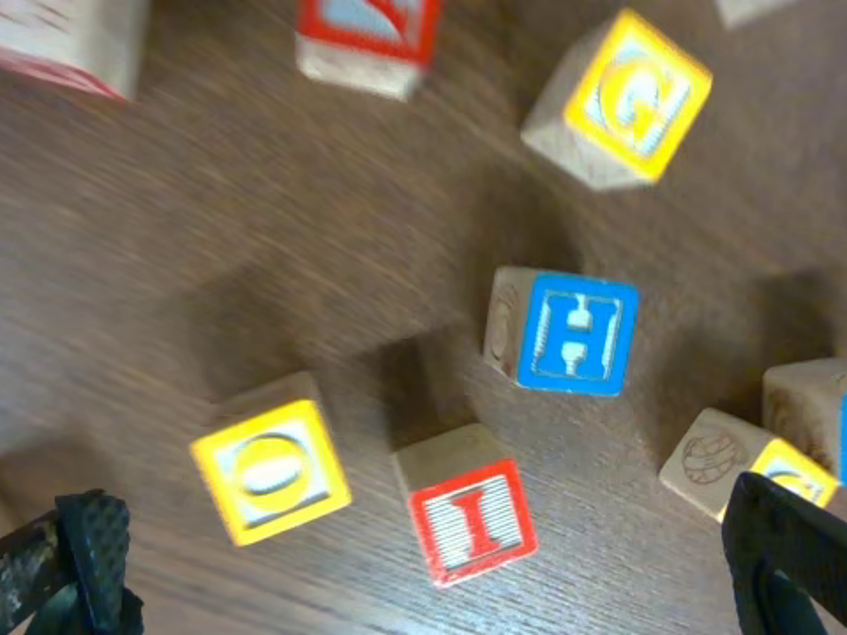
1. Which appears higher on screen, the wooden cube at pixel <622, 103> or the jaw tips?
the wooden cube at pixel <622, 103>
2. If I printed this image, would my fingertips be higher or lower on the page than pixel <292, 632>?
higher
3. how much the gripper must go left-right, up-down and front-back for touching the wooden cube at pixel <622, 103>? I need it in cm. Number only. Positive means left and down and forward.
[-5.4, -5.8, 8.2]
